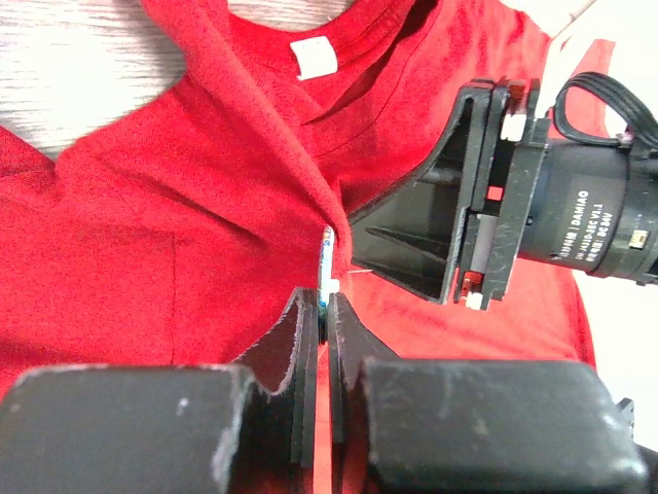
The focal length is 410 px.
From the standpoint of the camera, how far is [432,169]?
181 mm

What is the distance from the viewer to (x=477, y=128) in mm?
158

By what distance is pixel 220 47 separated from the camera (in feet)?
0.53

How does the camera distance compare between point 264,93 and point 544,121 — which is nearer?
point 544,121

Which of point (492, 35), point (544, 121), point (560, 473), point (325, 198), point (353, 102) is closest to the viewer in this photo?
point (560, 473)

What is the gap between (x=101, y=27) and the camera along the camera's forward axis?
6.94 inches

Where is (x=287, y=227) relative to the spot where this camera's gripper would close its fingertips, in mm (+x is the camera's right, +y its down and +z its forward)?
(-17, -28, 40)

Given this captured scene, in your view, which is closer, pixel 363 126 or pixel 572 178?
pixel 572 178

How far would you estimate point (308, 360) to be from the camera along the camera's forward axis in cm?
8.7

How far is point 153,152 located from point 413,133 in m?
0.18

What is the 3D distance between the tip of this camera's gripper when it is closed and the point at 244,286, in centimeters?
6.2

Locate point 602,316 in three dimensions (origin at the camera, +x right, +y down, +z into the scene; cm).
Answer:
(33.4, 8.2, 48.8)

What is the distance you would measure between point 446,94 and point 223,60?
7.66 inches

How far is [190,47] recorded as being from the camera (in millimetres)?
164

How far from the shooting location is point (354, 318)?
0.11 metres

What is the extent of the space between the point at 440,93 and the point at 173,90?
0.638ft

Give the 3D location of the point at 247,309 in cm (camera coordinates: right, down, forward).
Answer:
(-4.0, 2.9, 19.7)

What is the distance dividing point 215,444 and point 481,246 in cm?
16.6

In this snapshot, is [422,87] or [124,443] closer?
[124,443]

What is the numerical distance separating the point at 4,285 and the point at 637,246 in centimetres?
25.0

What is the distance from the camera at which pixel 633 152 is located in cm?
15.8

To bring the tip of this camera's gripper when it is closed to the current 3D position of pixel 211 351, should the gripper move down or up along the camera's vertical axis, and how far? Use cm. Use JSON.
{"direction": "down", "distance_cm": 3.1}

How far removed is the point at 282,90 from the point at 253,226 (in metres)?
0.08

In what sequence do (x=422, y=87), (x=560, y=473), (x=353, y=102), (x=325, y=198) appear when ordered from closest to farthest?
1. (x=560, y=473)
2. (x=325, y=198)
3. (x=353, y=102)
4. (x=422, y=87)

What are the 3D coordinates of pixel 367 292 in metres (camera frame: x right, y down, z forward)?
(0.025, 0.029, 0.271)

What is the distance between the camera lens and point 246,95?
16.7cm

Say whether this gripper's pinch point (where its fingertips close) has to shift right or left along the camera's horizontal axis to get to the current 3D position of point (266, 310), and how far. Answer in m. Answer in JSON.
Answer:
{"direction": "left", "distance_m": 0.027}
